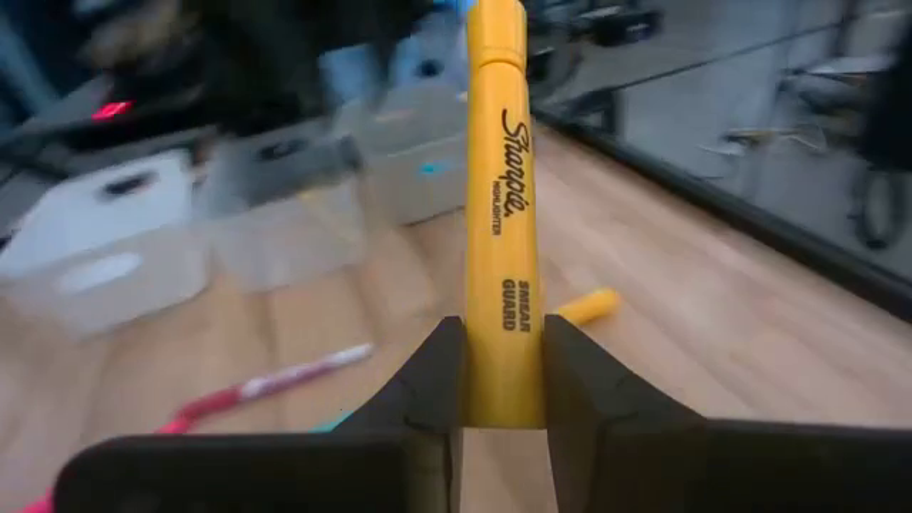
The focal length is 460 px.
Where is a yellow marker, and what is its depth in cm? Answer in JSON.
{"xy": [505, 401], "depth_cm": 9.4}
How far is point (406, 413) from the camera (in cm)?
6.3
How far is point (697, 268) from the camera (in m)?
0.363
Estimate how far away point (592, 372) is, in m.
0.077
